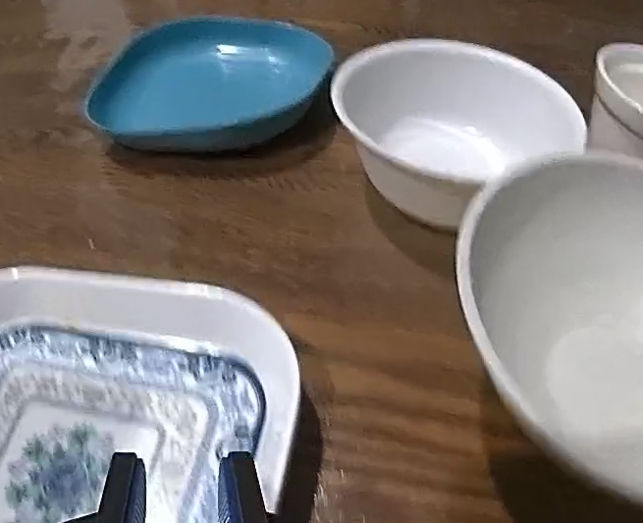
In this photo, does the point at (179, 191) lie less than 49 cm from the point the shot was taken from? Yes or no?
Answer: Yes.
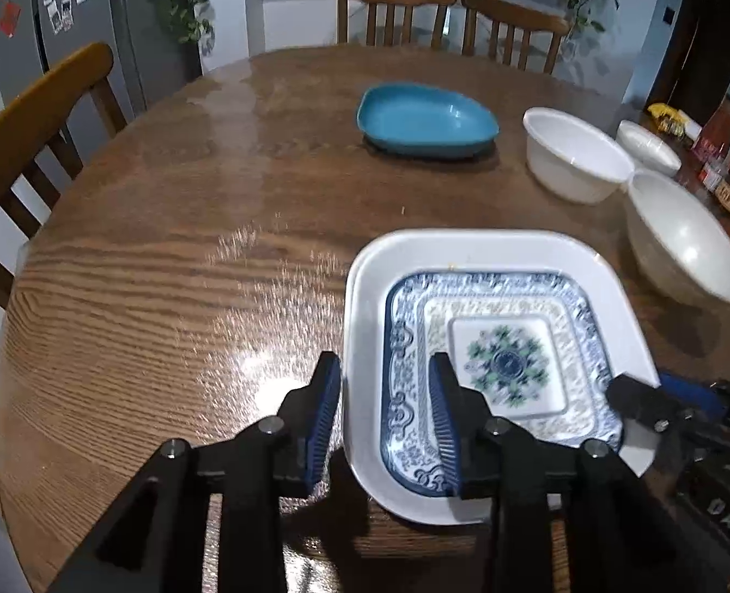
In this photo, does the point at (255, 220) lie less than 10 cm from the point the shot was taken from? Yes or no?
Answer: No.
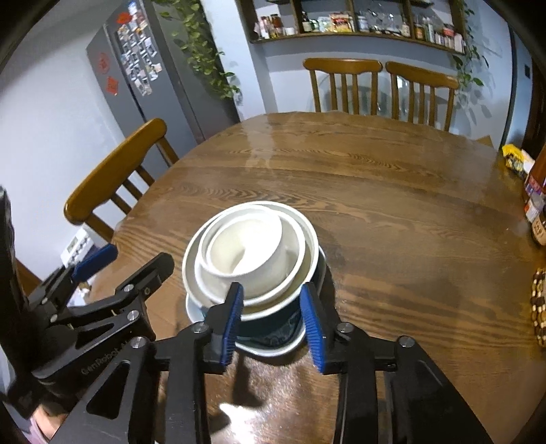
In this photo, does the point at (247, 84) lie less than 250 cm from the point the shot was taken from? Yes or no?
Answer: Yes.
